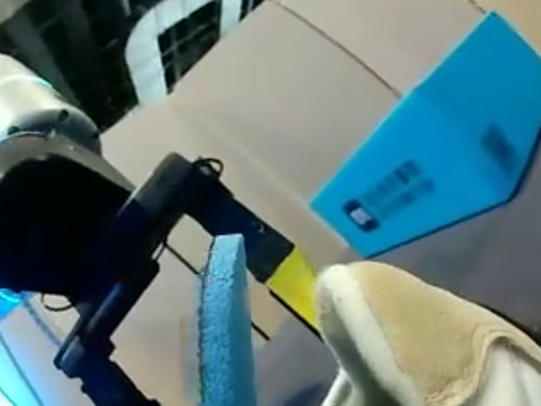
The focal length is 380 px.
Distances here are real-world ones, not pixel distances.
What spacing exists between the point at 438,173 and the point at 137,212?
1.062 ft

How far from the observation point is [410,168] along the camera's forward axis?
1.337 ft

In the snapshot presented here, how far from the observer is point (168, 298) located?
1.54 meters

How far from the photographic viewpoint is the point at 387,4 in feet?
6.03

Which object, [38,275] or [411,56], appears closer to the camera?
[38,275]

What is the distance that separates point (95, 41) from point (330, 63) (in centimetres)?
398.3

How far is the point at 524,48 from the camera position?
420mm

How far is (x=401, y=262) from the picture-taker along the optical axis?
46.6 cm

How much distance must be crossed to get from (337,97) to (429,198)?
1609 millimetres

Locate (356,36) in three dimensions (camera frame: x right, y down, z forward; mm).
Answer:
(472, -944, 1903)

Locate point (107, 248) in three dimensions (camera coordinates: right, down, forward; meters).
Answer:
(-0.077, 0.019, 0.165)

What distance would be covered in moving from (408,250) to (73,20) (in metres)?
4.99

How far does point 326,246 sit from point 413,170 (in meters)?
1.45

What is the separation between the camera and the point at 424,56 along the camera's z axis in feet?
6.02

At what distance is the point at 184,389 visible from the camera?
4.990ft

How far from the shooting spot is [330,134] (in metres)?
1.90

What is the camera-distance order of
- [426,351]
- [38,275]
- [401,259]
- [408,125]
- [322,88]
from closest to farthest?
1. [426,351]
2. [38,275]
3. [408,125]
4. [401,259]
5. [322,88]

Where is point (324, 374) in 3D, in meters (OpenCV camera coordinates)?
(0.061, 0.183, 0.372)

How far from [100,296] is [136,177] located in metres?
1.59

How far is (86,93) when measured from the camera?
16.184 ft

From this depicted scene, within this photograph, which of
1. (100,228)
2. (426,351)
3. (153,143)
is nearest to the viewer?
(426,351)

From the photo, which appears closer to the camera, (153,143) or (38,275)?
(38,275)

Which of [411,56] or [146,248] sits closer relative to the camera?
[146,248]
